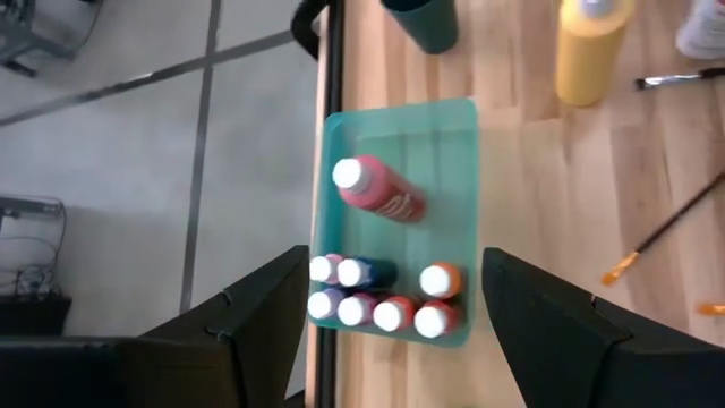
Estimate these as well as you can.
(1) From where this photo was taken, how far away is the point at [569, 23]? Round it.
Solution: 28 centimeters
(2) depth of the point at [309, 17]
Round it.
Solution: 54 centimeters
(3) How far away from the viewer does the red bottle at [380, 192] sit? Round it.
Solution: 33 centimeters
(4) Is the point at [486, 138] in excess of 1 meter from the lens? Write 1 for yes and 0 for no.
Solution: 0
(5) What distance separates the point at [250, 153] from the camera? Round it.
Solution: 173 centimeters
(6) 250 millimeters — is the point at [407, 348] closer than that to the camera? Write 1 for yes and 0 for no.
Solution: 0
